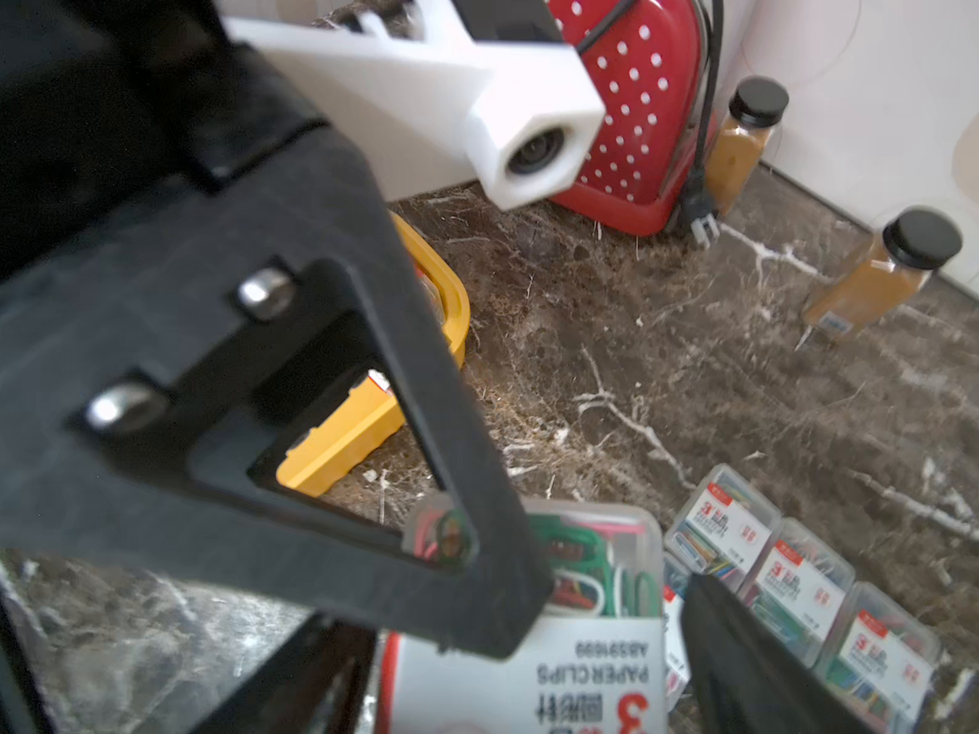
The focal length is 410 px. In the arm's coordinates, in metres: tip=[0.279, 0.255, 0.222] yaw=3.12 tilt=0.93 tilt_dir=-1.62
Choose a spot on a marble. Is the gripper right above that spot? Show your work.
Marble: at (932, 437)
Where the gripper would land: (531, 599)
Offset right in the picture ≈ 0.334 m
Offset up in the picture ≈ 0.107 m
Picture right, in the arm's axes = (cos(yaw), sin(yaw)) = (cos(3.12), sin(3.12)) = (-1.000, 0.022)
Picture up, in the arm's axes = (-sin(yaw), cos(yaw)) = (-0.022, -1.000)
Move = offset right * picture right + offset up * picture up = 0.334 * (-1.000, 0.022) + 0.107 * (-0.022, -1.000) = (-0.336, -0.100) m
New position = tip + move = (0.279, 0.255) + (-0.336, -0.100) = (-0.057, 0.155) m
Distance to move = sqrt((-0.336)^2 + (-0.100)^2) = 0.351 m
Lined up (within 0.02 m)? 0.351 >= 0.02, so no
